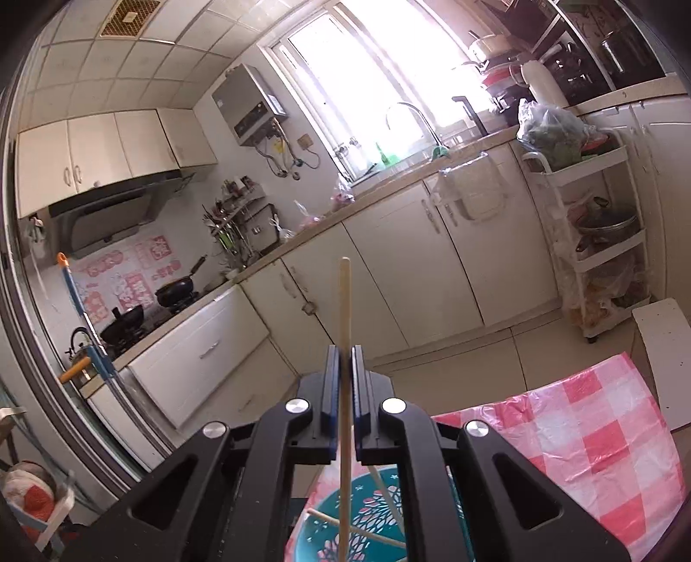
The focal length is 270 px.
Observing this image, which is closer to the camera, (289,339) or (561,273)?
(561,273)

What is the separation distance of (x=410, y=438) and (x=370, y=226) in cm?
101.7

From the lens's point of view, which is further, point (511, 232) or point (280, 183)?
point (280, 183)

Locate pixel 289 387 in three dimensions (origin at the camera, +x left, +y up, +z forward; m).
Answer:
(0.337, -0.587, 1.495)

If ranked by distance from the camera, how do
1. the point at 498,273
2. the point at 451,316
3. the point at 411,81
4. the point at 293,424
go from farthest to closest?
the point at 411,81 > the point at 451,316 > the point at 498,273 > the point at 293,424

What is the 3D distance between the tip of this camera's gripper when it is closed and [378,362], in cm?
126.1

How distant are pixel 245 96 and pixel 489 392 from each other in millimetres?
2030

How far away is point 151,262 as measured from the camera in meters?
1.47

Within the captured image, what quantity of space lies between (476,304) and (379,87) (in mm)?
1335

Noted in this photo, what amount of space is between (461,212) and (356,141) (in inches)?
35.66

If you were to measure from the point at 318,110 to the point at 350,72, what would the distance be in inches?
13.30

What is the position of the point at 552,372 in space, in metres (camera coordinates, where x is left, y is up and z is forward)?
(-0.716, -0.287, 0.680)

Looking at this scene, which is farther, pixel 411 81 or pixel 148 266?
pixel 148 266

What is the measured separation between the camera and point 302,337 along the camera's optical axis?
1.42m

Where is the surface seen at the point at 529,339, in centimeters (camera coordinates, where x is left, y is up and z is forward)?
(-75.3, -20.3, 88.3)

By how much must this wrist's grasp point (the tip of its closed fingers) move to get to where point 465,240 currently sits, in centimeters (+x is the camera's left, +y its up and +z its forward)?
(-45.1, 22.0, 78.6)

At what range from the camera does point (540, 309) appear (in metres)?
0.91

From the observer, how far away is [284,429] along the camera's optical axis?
71 mm

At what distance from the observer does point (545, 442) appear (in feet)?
0.69

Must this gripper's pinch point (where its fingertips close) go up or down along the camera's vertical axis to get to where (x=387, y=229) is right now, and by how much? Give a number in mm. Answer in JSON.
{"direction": "up", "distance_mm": 270}

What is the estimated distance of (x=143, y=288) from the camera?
54.08 inches

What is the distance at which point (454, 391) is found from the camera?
0.92 metres

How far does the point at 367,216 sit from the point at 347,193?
1.261 ft

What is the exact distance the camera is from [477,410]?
1.081 ft

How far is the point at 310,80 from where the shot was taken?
1362mm

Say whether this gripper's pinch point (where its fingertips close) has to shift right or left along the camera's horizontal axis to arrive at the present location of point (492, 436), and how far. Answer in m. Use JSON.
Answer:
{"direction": "right", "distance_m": 0.044}

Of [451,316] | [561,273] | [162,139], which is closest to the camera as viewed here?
[561,273]
